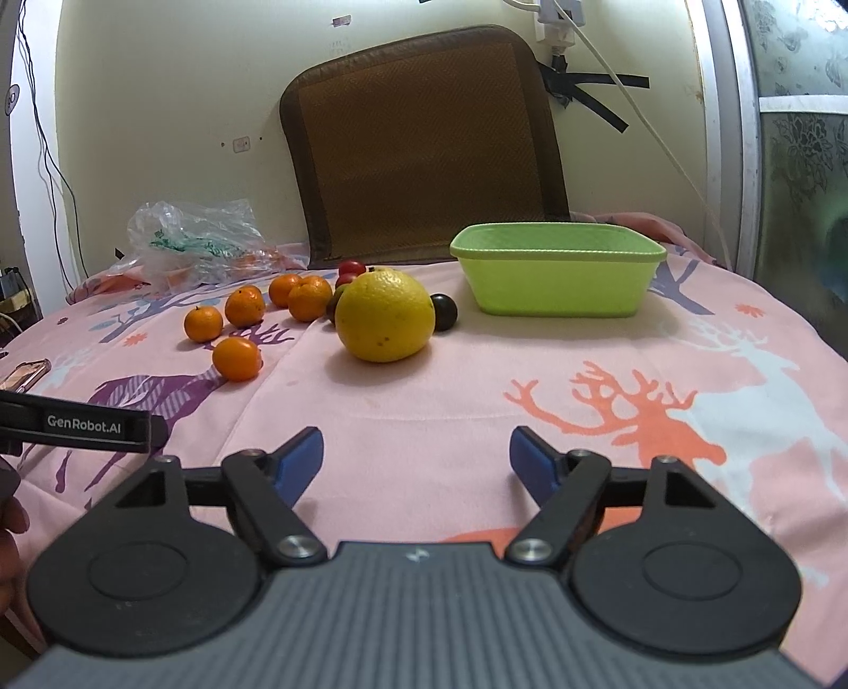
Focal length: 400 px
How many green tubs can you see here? There is one green tub.
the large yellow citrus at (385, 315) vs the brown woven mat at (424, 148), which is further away The brown woven mat.
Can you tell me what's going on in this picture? A black gripper faces a cloth-covered surface with a big yellow fruit, several small orange fruits, a green tub and a crumpled clear plastic bag.
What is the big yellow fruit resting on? It is resting on a pink cloth printed with deer and other patterns.
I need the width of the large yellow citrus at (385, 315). 62 millimetres.
